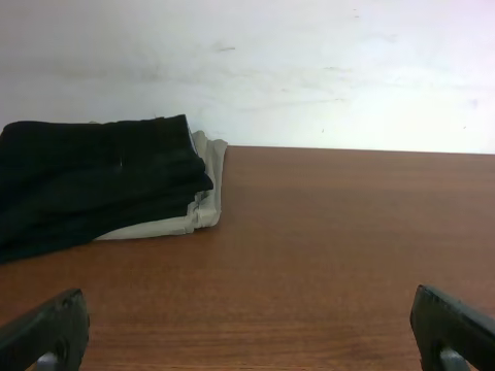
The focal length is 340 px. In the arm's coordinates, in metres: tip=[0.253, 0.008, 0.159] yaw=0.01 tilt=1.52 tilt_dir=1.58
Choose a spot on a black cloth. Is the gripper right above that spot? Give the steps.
Black cloth: pixel (85, 179)
Spot straight below the gripper: below the picture
Error right in the picture ≈ -0.191 m
Error up in the picture ≈ 0.278 m
Picture right, in the arm's axes = (cos(yaw), sin(yaw)) = (cos(0.01), sin(0.01)) = (1.000, 0.010)
Picture up, in the arm's axes = (-sin(yaw), cos(yaw)) = (-0.010, 1.000)
Move = error right · picture right + error up · picture up = -0.191 · (1.000, 0.010) + 0.278 · (-0.010, 1.000) = (-0.194, 0.276) m
Target = tip + move = (0.253, 0.008) + (-0.194, 0.276) = (0.059, 0.284) m
Distance to move = √((-0.194)² + 0.276²) = 0.337 m
Lined up (within 0.02 m)? 0.337 ≥ 0.02, so no
